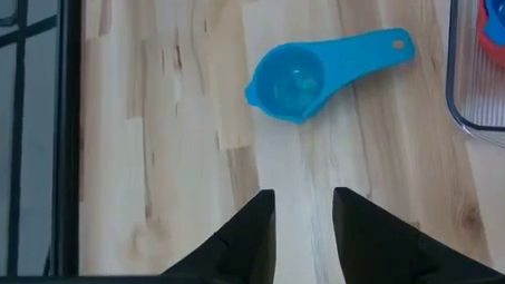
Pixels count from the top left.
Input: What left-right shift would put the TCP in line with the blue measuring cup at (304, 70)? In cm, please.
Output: Right by 2.0 cm.
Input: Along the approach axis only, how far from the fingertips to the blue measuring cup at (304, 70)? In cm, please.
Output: 22.0 cm.
